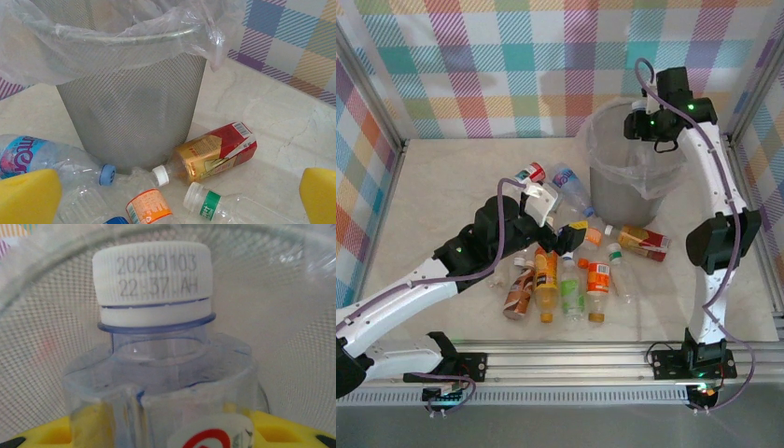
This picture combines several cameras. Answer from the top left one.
Question: how wide the red-labelled bottle at (215, 152) is? No need to be exact.
Answer: 7 cm.

Question: Now determine: the orange label at (148, 210) or the red-labelled bottle at (215, 152), which is farther from the camera?
Answer: The red-labelled bottle.

Question: Next: overall length of the red-labelled bottle at (215, 152). No need to be exact.
Answer: 16 cm.

Question: Next, the distance between the blue-capped bottle at (35, 157) and the orange label at (148, 210). No need to be exact.
Answer: 19 cm.

